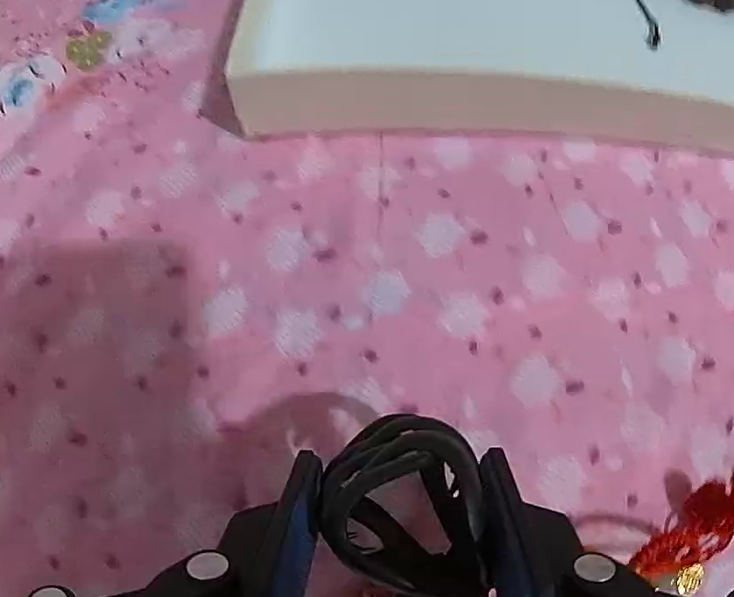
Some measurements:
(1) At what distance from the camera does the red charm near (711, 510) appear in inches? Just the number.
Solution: 5.1
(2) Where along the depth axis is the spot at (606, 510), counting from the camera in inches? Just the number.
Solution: 5.3
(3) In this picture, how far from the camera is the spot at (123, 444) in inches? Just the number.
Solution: 5.8
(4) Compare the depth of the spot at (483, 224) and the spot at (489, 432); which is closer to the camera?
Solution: spot at (489, 432)
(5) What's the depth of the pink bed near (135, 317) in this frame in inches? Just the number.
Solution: 6.6
